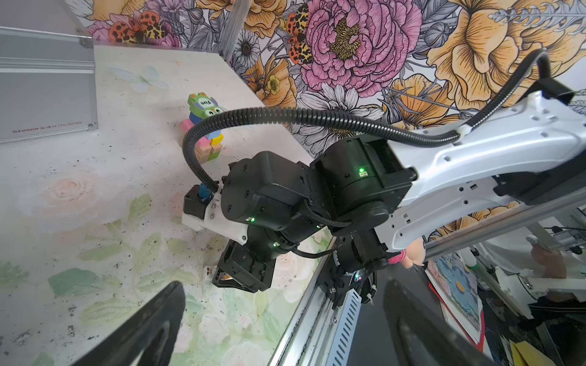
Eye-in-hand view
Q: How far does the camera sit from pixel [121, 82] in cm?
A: Around 45.8 cm.
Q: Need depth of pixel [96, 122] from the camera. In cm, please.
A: Close to 36.0 cm.
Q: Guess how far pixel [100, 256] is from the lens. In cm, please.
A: It's about 28.1 cm away.
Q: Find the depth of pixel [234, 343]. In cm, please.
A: It's roughly 30.8 cm from the lens.
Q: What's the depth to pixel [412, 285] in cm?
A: 61.6 cm or so.
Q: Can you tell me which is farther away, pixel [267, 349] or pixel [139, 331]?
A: Pixel [267, 349], I'd say.
